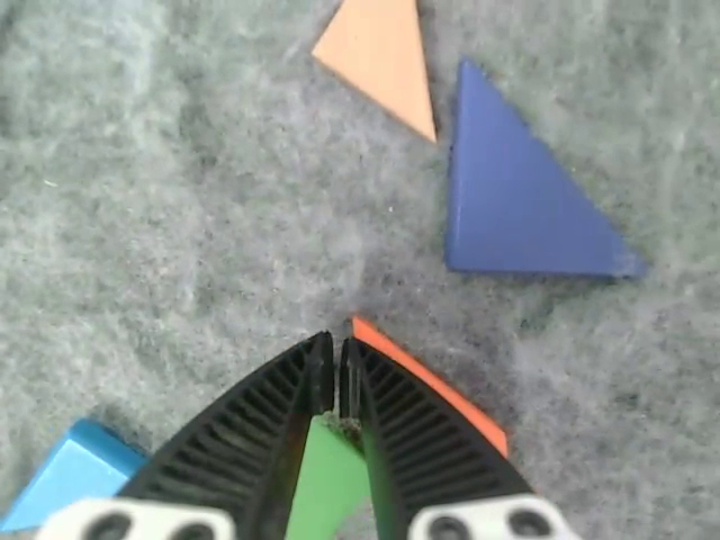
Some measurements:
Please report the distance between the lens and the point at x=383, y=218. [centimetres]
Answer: 12.6 centimetres
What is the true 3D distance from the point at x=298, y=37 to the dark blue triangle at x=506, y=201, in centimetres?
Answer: 6.2 centimetres
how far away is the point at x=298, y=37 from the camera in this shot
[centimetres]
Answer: 11.8 centimetres
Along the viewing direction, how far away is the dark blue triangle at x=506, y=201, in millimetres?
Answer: 118 millimetres
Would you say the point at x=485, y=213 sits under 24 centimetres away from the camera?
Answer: yep
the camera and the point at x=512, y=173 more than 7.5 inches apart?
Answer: nope
